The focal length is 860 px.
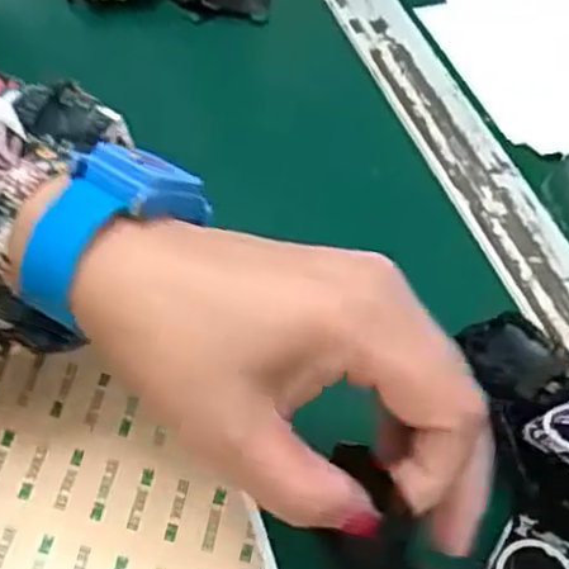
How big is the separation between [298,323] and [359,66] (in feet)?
0.984

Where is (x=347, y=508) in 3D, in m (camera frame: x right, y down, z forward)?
(0.017, 0.061, 0.229)

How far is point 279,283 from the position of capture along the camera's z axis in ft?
0.747

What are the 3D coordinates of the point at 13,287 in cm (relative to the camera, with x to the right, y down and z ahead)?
(-8.5, 0.1, 26.1)

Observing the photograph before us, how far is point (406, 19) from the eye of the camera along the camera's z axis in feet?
1.732

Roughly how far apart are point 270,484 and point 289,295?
0.165ft

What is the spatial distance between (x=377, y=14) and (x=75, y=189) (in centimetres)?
32.8

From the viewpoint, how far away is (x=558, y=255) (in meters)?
0.413

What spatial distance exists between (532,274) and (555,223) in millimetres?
41

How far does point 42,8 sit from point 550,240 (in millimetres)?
313

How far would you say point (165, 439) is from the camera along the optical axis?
32.8 cm

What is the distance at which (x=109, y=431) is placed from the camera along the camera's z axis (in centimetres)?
32.6

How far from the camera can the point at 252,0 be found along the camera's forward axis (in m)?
0.537

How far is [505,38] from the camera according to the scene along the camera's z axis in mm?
600

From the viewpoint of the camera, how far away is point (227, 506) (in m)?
0.308

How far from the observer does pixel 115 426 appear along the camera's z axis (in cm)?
32.8

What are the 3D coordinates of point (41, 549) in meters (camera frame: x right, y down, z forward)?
(-0.086, 0.093, 0.288)

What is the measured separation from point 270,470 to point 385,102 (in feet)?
0.964
